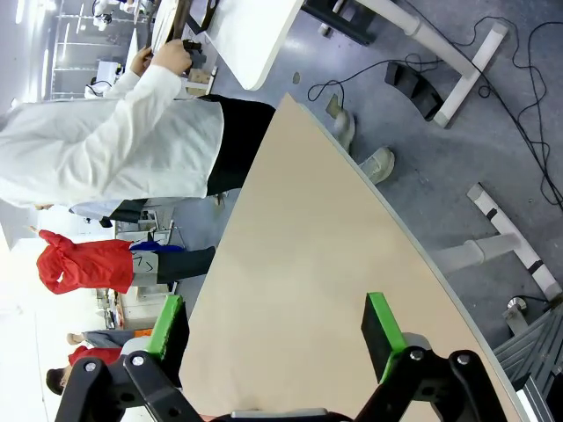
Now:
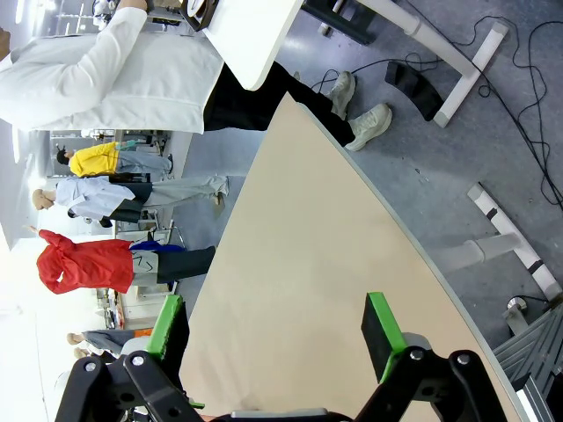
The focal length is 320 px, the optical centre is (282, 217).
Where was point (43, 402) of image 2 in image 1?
[43, 402]
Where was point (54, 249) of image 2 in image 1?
[54, 249]
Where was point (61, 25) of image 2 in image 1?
[61, 26]
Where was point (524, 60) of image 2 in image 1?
[524, 60]
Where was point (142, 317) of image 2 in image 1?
[142, 317]
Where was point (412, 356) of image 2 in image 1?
on the gripper
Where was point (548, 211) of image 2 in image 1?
[548, 211]
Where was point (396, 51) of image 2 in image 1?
[396, 51]
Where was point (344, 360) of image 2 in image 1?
[344, 360]
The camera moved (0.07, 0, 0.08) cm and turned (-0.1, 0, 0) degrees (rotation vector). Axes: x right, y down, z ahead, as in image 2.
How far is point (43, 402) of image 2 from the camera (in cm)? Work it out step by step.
In image 1: (43, 402)
Lens distortion: too large to triangulate
Depth by eye ≈ 341.9 cm
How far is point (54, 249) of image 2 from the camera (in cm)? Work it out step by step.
In image 1: (54, 249)
Lens distortion: too large to triangulate
Depth by eye ≈ 220.1 cm
